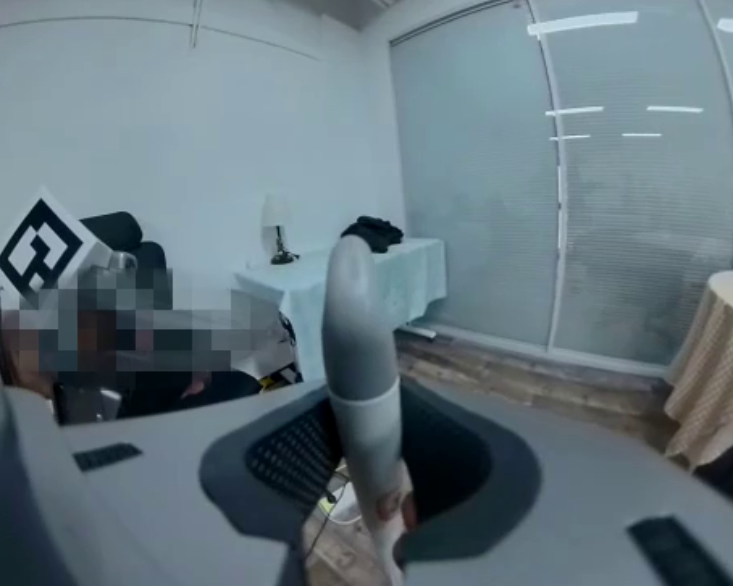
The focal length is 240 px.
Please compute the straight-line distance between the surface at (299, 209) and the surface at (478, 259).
Around 1.21 m.

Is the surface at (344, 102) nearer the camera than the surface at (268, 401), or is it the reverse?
The surface at (268, 401).

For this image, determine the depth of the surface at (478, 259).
Around 1.52 m.

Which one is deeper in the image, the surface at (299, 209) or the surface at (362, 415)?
The surface at (299, 209).

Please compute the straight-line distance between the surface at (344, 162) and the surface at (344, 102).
Around 0.47 m.

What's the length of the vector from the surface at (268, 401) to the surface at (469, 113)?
Around 1.74 m.

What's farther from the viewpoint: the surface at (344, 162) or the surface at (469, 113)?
The surface at (344, 162).

